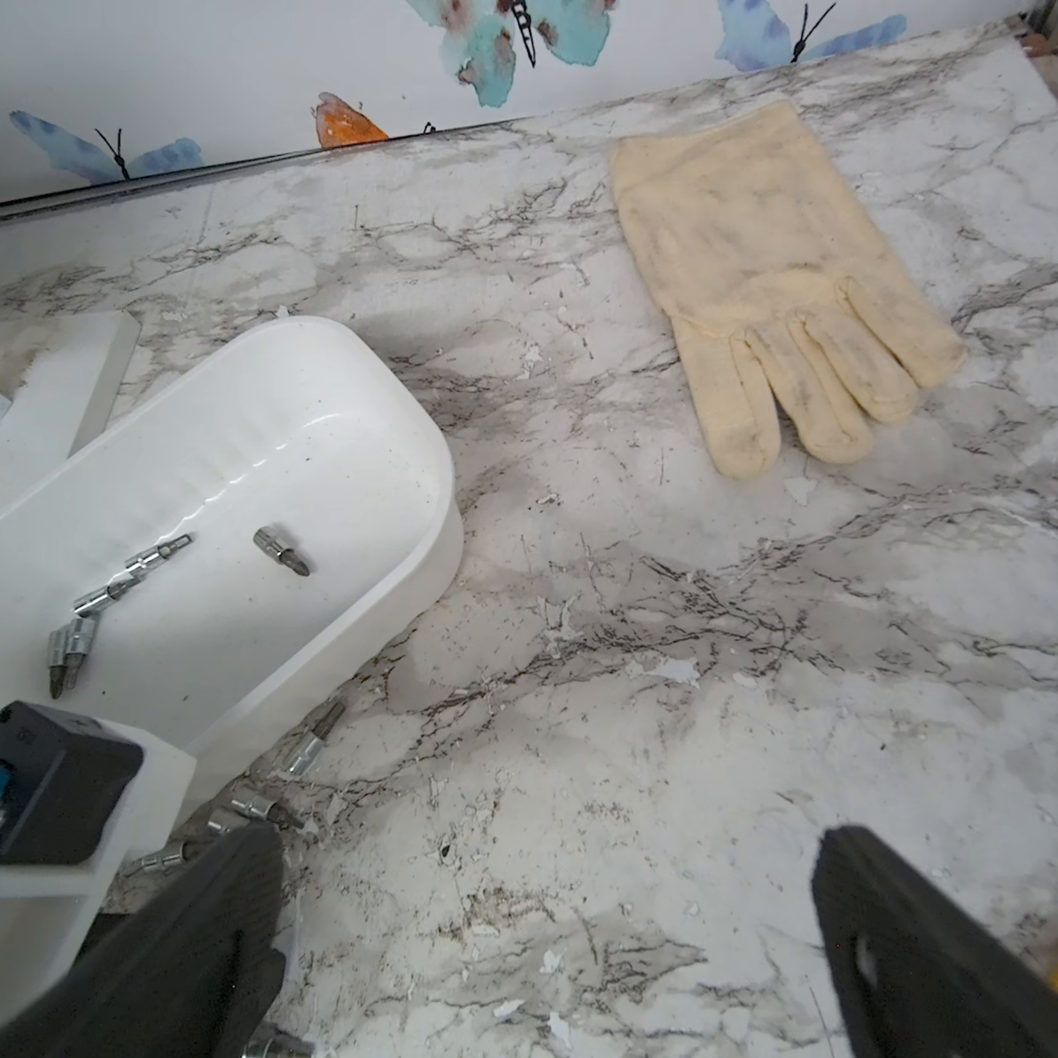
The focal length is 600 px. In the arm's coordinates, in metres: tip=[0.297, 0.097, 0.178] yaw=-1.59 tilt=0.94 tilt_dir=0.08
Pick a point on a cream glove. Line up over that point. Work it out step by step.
Cream glove: at (796, 307)
Where the gripper would land: (594, 859)
Offset right in the image ≈ 0.122 m
Offset up in the image ≈ 0.250 m
Image right, in the arm's axes = (cos(yaw), sin(yaw)) = (cos(-1.59), sin(-1.59)) = (-0.019, -1.000)
Image up, in the arm's axes = (-sin(yaw), cos(yaw)) = (1.000, -0.019)
Move = offset right * image right + offset up * image up = 0.122 * (-0.019, -1.000) + 0.250 * (1.000, -0.019) = (0.248, -0.127) m
New position = tip + move = (0.297, 0.097) + (0.248, -0.127) = (0.545, -0.030) m
Length of the move = sqrt(0.248^2 + (-0.127)^2) = 0.279 m
Lined up before moving (within 0.02 m)? 0.279 >= 0.02, so no
